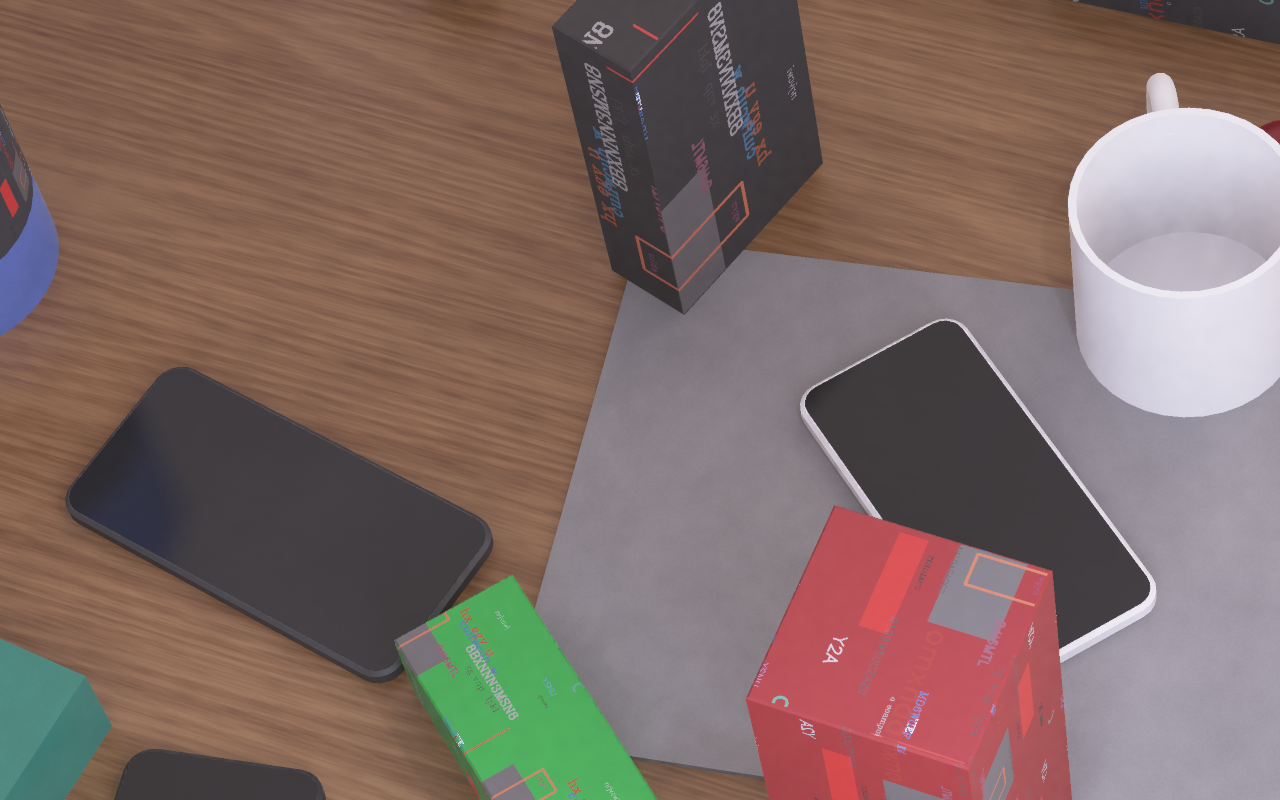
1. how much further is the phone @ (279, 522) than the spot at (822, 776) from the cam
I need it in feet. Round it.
About 1 ft further away.
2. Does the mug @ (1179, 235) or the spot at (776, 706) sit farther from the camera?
The mug @ (1179, 235), by depth.
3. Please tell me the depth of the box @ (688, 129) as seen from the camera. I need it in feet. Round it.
Approximately 5 ft.
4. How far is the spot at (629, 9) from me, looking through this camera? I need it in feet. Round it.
Looks like 5 ft.
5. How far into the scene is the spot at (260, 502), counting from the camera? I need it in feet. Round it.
It's roughly 5 ft from the lens.
